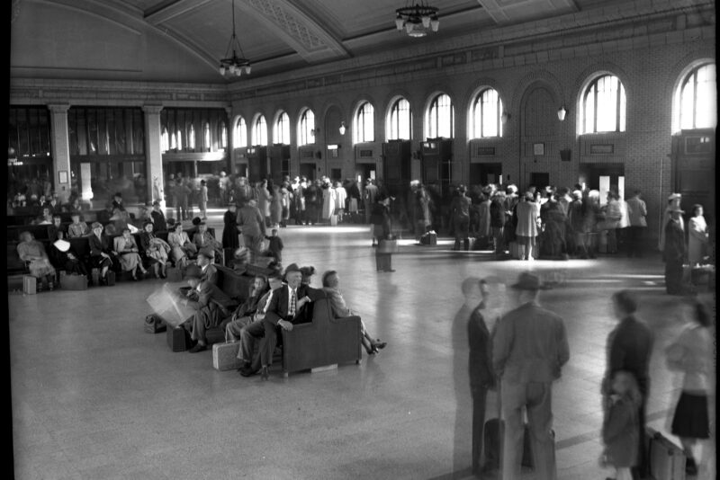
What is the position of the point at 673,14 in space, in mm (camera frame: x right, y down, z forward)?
(6759, -4859, 15812)

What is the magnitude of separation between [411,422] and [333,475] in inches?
48.8

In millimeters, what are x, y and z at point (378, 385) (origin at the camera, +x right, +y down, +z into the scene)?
(190, 1496, 7551)

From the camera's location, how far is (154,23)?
3216 centimetres

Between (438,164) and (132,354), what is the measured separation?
1529cm

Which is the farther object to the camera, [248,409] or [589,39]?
[589,39]

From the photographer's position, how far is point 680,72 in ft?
51.9

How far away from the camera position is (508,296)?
10.7 m

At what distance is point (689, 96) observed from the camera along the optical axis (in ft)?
52.3

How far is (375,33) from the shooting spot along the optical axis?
2452 cm

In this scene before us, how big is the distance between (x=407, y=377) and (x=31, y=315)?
6.71 metres

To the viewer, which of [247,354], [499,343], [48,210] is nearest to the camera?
[499,343]

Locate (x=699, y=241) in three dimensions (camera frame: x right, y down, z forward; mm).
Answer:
(4225, 17, 9125)

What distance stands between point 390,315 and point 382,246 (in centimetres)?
436

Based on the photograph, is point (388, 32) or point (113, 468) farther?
point (388, 32)

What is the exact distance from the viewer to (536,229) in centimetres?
1568

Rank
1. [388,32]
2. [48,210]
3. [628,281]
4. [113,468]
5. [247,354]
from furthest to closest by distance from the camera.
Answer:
[388,32]
[48,210]
[628,281]
[247,354]
[113,468]

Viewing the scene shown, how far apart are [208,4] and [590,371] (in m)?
24.5

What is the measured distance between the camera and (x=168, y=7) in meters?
29.5

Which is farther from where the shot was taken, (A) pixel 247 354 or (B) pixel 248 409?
(A) pixel 247 354

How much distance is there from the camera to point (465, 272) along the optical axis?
1405 centimetres

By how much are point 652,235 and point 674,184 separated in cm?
119

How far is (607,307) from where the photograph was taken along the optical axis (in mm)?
10531
